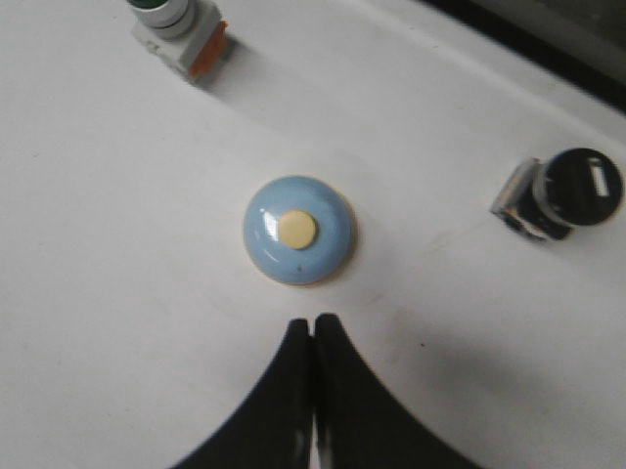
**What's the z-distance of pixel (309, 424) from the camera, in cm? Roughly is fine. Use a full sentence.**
The camera is separated from pixel (309, 424) by 7 centimetres.

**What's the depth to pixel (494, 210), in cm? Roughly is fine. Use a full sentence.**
The z-distance from the camera to pixel (494, 210) is 27 centimetres.

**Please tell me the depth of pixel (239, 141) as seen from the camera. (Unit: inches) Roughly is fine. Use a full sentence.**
The camera is separated from pixel (239, 141) by 11 inches.

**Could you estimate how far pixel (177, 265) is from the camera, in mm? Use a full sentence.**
Pixel (177, 265) lies at roughly 274 millimetres from the camera.

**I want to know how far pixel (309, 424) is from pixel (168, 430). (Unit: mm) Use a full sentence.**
The real-world distance between pixel (309, 424) and pixel (168, 430) is approximately 228 millimetres.

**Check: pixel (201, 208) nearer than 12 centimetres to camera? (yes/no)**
No.

